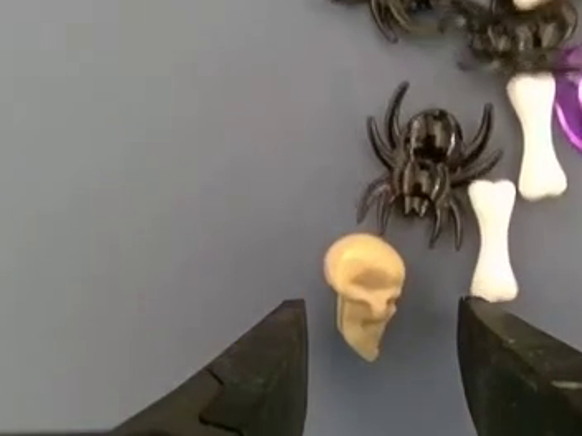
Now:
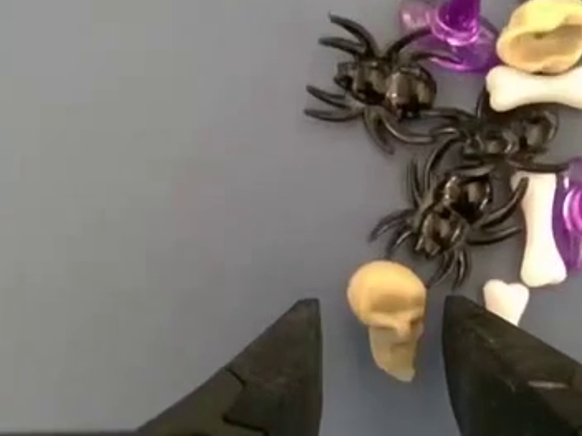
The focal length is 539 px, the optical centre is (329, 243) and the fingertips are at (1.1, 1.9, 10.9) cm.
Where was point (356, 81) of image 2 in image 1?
out of view
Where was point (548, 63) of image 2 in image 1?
out of view
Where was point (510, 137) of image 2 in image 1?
[523, 34]
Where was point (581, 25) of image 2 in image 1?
out of view
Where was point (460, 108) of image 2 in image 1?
out of view
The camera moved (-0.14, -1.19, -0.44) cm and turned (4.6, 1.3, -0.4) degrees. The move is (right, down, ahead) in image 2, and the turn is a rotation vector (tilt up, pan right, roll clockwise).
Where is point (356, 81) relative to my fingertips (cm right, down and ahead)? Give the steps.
Match in image 1: out of view, so can't triangulate
Depth: about 11.9 cm
Right of the camera = (x - centre x) * depth / focal length = (356 - 329) * 11.9 / 539 = 0.6 cm
Down from the camera = (y - centre y) * depth / focal length = (81 - 243) * 11.9 / 539 = -3.6 cm
Offset = (right, down, depth) - fingertips = (0.6, -3.6, 11.9) - (1.1, 1.9, 10.9) = (-0.5, -5.5, 1.0) cm
Between the fingers? no
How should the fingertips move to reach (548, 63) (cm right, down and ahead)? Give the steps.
Match in image 1: out of view, so can't triangulate
Depth: about 11.1 cm
Right of the camera = (x - centre x) * depth / focal length = (548 - 329) * 11.1 / 539 = 4.5 cm
Down from the camera = (y - centre y) * depth / focal length = (63 - 243) * 11.1 / 539 = -3.7 cm
Offset = (right, down, depth) - fingertips = (4.5, -3.7, 11.1) - (1.1, 1.9, 10.9) = (3.4, -5.6, 0.2) cm
Between the fingers? no
